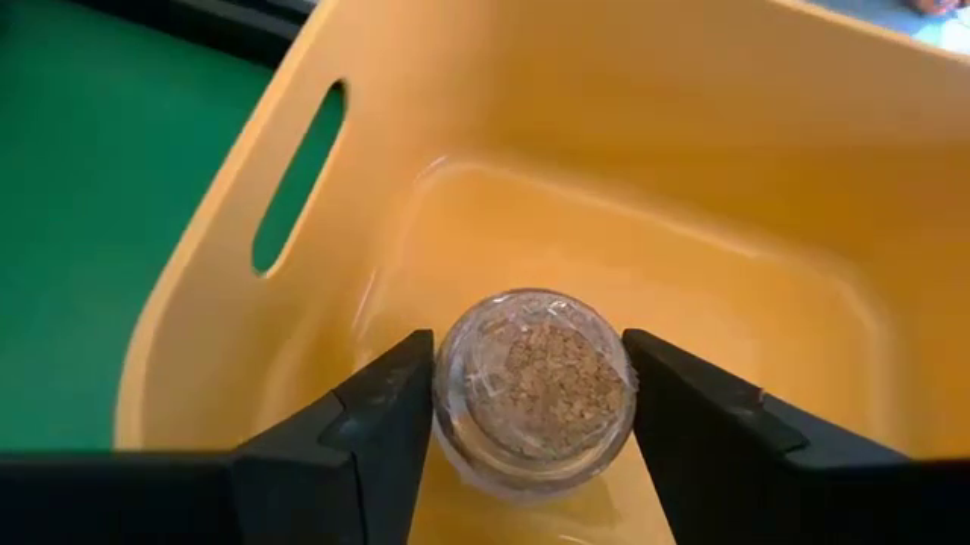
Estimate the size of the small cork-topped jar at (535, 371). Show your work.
True size ≈ 3.9 cm
Opposite edges: (535, 289), (535, 498)
Size in the image = 498 − 289 = 209 px
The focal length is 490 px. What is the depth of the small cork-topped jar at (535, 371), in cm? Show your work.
Depth = focal length × true size / size in the image = 490 × 3.9 / 209 = 9.1 cm
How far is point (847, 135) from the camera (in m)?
0.139
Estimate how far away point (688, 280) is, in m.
0.166
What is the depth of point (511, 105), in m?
0.155
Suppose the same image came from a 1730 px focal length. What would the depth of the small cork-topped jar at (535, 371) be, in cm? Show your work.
Depth = focal length × true size / size in the image = 1730 × 3.9 / 209 = 32.3 cm
